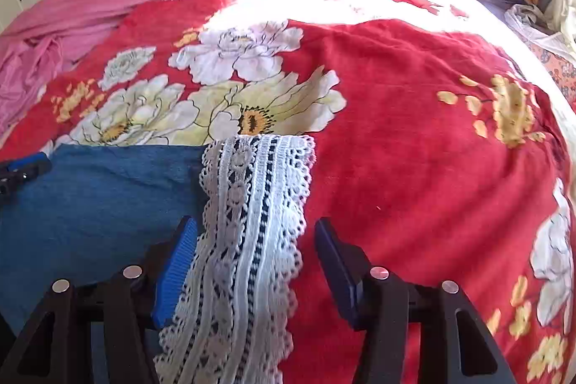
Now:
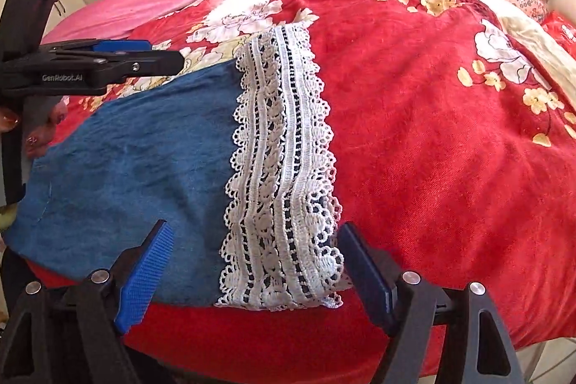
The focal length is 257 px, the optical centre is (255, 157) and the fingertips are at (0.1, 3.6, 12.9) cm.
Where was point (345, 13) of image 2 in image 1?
[386, 109]
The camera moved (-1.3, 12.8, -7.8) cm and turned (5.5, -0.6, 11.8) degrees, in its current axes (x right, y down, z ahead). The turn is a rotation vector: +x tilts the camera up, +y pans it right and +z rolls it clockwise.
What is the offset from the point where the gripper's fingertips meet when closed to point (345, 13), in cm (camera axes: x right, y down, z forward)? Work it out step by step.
Match in image 1: (386, 109)
Lens distortion: too large to triangulate
Estimated depth ≈ 24.4 cm
Right of the camera ≈ 10.1 cm
Down from the camera ≈ -16.3 cm
Offset = (right, down, depth) - fingertips = (10.1, -16.3, 24.4) - (0.1, 3.6, 12.9) = (10.0, -19.9, 11.5) cm
Would the fingertips close on that exact spot? no
